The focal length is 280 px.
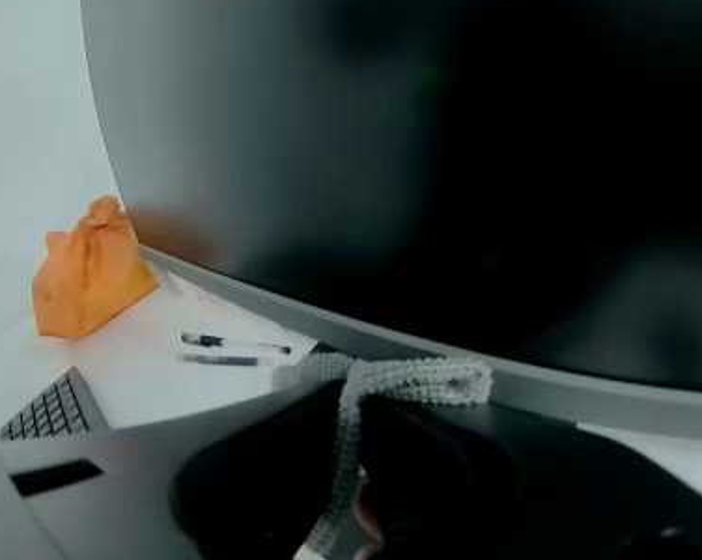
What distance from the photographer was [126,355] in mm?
304

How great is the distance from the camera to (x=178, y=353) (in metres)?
0.299

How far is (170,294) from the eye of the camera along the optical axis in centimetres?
41.9

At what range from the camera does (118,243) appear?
0.382 meters

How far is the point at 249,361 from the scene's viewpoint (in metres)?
0.274

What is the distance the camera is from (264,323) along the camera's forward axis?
0.305 metres

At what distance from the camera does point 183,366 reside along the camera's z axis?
0.919 feet

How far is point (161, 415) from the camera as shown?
0.227 metres

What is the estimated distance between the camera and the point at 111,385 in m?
0.260
